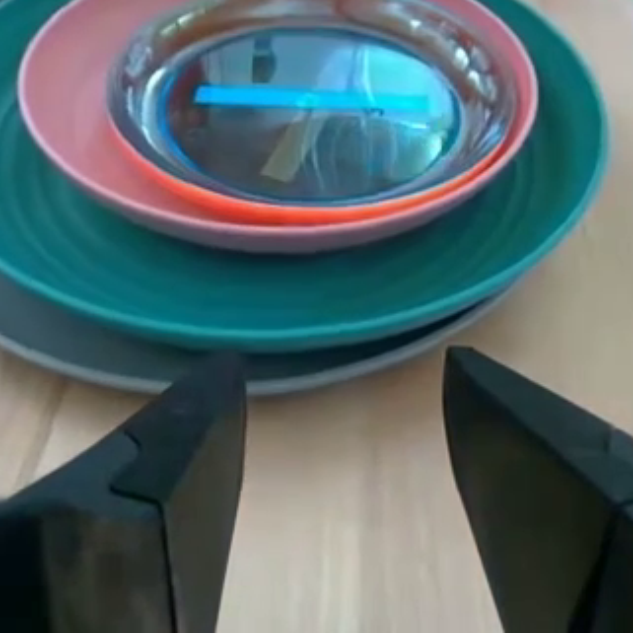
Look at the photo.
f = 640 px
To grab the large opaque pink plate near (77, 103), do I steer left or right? Left
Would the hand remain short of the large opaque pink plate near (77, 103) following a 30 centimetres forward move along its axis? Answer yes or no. No
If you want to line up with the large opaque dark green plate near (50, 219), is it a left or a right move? Left
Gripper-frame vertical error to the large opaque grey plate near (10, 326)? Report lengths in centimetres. 2.6 centimetres down
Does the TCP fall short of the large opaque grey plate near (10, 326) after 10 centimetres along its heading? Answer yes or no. No
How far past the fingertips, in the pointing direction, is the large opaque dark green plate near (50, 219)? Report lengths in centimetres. 12.5 centimetres
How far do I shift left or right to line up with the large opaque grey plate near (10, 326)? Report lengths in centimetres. 9.3 centimetres to the left
